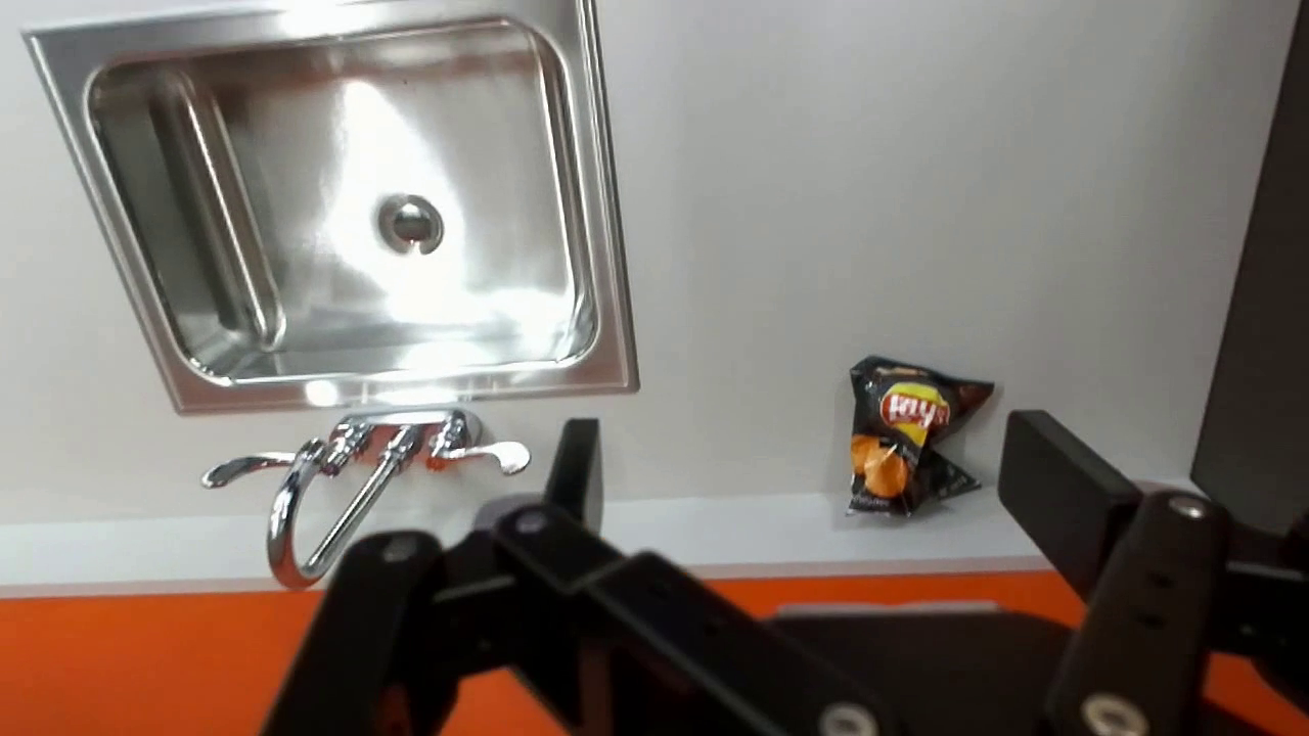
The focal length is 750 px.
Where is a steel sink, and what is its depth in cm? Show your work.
Location: (613, 338)
Edge pixels: (98, 220), (616, 188)
Size in the image = √((616 − 98)² + (220 − 188)²) = 519 px
Physical size ≈ 48.5 cm
Depth = focal length × physical size / size in the image = 750 × 48.5 / 519 = 70.1 cm
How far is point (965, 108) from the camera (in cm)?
59.7
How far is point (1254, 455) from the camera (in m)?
0.633
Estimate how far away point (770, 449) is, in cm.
74.3
